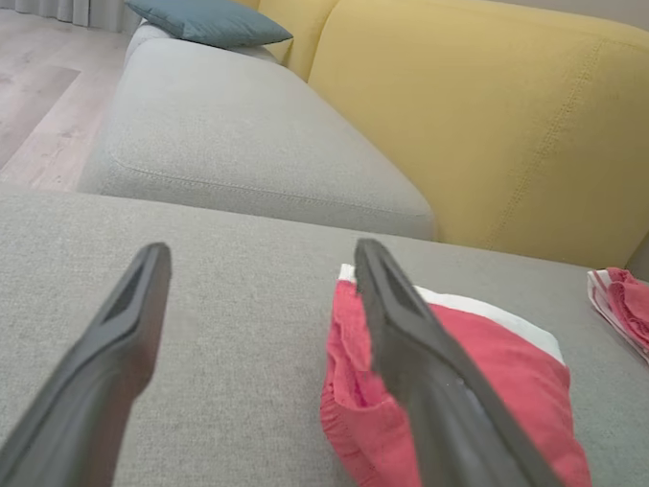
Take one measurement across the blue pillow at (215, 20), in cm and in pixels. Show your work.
Real span ≈ 65.2 cm
Edges: (125, 1), (291, 37)
Span in the image = √((291 - 125)² + (37 - 1)²) = 170 px
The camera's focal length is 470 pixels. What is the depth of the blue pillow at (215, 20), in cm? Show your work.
Distance from the camera = focal length · real span / span in the image = 470 · 65.2 / 170 = 180.3 cm
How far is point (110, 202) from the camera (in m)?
0.46
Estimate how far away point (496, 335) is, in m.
0.27
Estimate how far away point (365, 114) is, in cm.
118.1
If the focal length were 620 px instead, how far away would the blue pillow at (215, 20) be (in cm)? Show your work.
Distance from the camera = focal length · real span / span in the image = 620 · 65.2 / 170 = 237.8 cm
